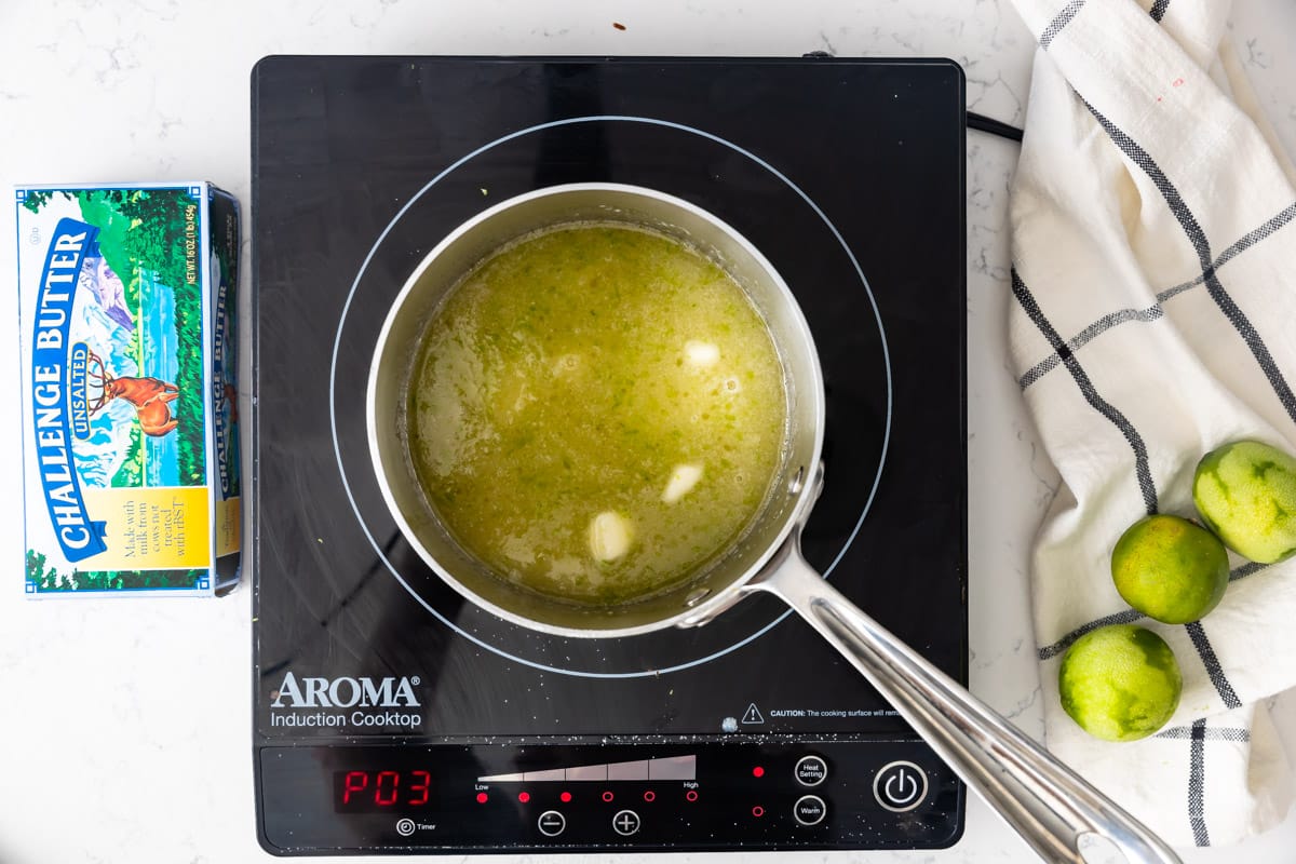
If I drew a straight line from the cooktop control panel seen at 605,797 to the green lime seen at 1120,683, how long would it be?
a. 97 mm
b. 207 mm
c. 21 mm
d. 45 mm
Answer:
b
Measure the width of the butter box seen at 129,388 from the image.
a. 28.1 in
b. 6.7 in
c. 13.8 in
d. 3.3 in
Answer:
d
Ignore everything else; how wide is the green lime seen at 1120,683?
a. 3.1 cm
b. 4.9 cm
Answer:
b
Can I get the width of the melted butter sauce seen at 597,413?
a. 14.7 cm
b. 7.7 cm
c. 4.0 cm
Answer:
a
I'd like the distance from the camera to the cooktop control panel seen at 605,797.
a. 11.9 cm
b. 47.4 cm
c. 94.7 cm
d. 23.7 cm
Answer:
b
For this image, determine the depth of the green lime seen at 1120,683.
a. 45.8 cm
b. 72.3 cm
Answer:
a
